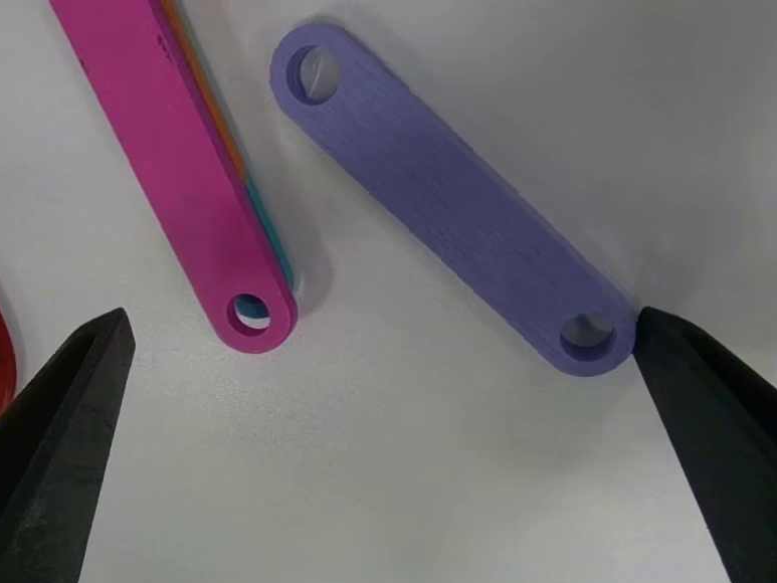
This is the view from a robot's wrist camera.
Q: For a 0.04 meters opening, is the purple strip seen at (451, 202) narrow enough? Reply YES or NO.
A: YES.
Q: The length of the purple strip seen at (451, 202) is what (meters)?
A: 0.089 meters.
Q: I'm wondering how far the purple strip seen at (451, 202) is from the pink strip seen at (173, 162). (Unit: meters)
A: 0.056 meters.
